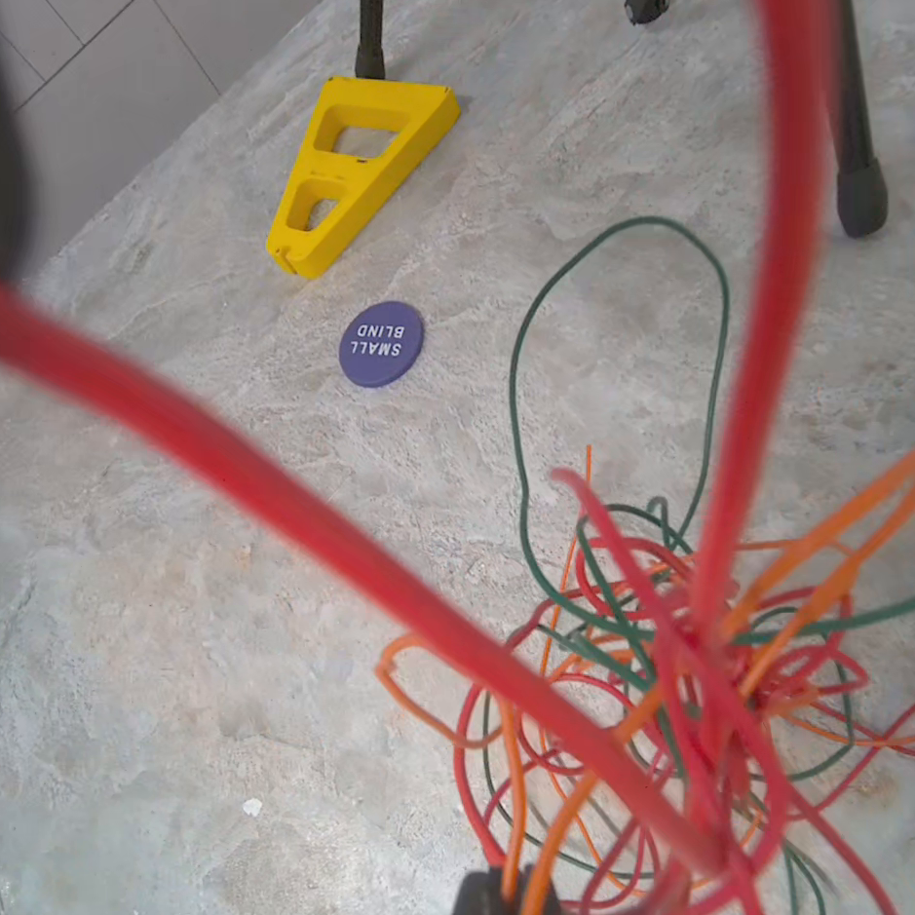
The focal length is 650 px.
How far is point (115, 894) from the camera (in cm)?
29.6
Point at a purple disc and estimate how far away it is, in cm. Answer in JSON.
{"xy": [383, 344], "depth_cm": 35.4}
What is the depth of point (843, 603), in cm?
24.0
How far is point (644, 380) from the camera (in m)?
0.30
